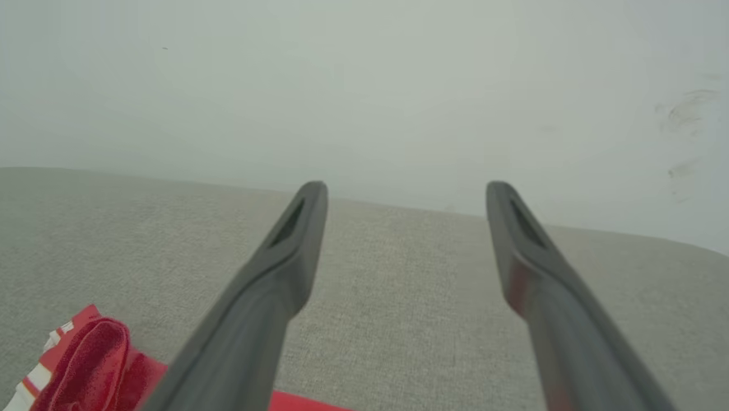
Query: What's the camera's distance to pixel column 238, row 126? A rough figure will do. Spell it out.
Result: Twenty-nine inches.
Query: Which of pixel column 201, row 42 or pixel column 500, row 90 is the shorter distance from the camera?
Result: Pixel column 500, row 90.
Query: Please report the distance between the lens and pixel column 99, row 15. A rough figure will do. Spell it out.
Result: Twenty-nine inches.
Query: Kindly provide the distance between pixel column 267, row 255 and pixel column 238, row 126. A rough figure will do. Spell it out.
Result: Twenty-eight inches.
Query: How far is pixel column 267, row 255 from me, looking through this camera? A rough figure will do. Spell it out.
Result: Three inches.
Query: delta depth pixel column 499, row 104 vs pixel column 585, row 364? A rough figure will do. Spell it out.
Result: Twenty-one inches.
